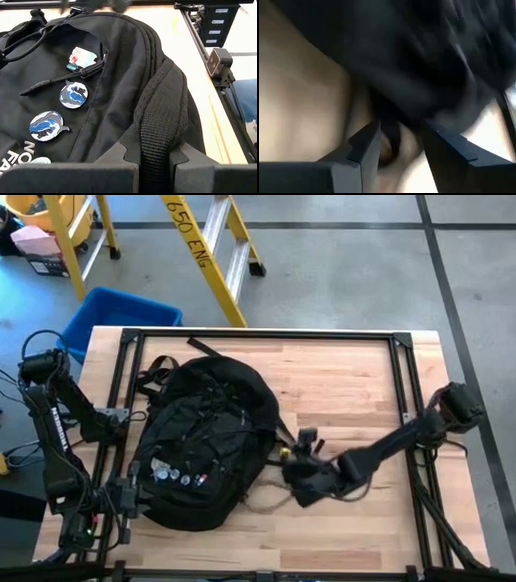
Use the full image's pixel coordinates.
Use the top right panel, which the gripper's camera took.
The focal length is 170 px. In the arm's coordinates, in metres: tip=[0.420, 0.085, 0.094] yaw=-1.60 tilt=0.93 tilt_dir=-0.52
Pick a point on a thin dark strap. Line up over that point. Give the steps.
Thin dark strap: pixel (391, 137)
Spot straight below the gripper: (343, 148)
Error right in the image ≈ 0.062 m
Error up in the image ≈ 0.018 m
Image right, in the arm's axes = (cos(yaw), sin(yaw)) = (cos(-1.60), sin(-1.60)) = (-0.029, -1.000)
Image up, in the arm's axes = (-sin(yaw), cos(yaw)) = (1.000, -0.029)
Move = error right × image right + error up × image up = 0.062 × (-0.029, -1.000) + 0.018 × (1.000, -0.029) = (0.016, -0.063) m
New position = tip + move = (0.420, 0.085) + (0.016, -0.063) = (0.436, 0.022) m
Distance to move = √(0.016² + (-0.063)²) = 0.065 m
Already lined up (within 0.02 m)? 0.065 ≥ 0.02, so no
